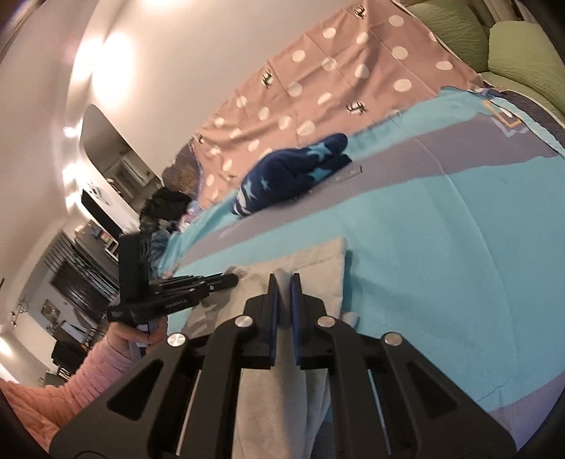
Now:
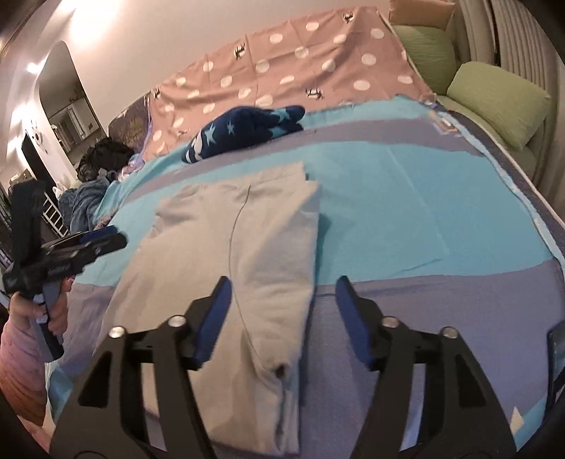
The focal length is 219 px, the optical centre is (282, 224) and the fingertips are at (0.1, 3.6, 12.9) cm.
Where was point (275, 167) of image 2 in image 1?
[310, 246]
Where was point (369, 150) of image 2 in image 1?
[423, 195]
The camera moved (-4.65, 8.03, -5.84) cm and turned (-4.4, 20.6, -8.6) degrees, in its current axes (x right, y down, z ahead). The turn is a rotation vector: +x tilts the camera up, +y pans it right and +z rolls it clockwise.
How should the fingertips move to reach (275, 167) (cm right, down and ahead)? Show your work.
Same point in image 1: (310, 246)
Lens distortion: small
Without the rotation = (310, 246) rotated by (4.4, -20.6, 8.6) degrees = (228, 227)
Shift in y = 227 − 167 = 60 px
Pixels from centre = 227 − 224 = 3 px
Depth = (focal length × move down − pixels from centre × move ahead) / shift = (219 × 8.03 − 3 × (-5.84)) / 60 = (1758.57 − (-17.52)) / 60 = 1776.09 / 60 = 29.6 cm
Right of the camera ≈ -0.9 cm
Down from the camera ≈ -7.9 cm
Offset = (right, down, depth) − fingertips = (-0.9, -7.9, 29.6) − (0.1, 3.6, 12.9) = (-1.0, -11.5, 16.7) cm
Is that point where the fingertips would close? no
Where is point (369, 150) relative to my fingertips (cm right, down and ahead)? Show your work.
Same point in image 1: (423, 195)
Lens distortion: too large to triangulate
Depth by eye ≈ 29.6 cm
Right of the camera ≈ 13.0 cm
Down from the camera ≈ -11.1 cm
Offset = (right, down, depth) − fingertips = (13.0, -11.1, 29.6) − (0.1, 3.6, 12.9) = (12.9, -14.7, 16.7) cm
Is that point where the fingertips would close? no
